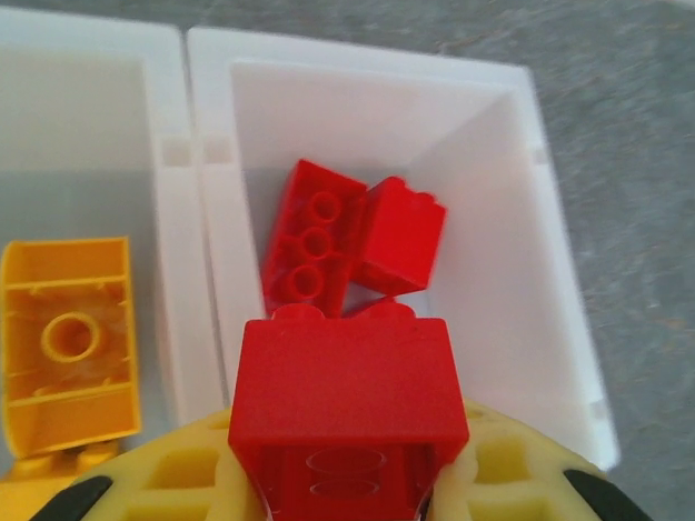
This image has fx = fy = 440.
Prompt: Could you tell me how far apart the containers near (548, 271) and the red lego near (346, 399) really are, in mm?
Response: 111mm

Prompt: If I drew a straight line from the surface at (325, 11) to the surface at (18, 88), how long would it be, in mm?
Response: 163mm

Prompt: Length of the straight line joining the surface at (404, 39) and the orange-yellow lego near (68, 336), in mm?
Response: 218mm

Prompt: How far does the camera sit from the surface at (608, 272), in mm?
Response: 273mm

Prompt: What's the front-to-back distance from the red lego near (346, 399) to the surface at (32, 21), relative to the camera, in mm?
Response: 37mm

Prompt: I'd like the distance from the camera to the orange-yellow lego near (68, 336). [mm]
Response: 127mm

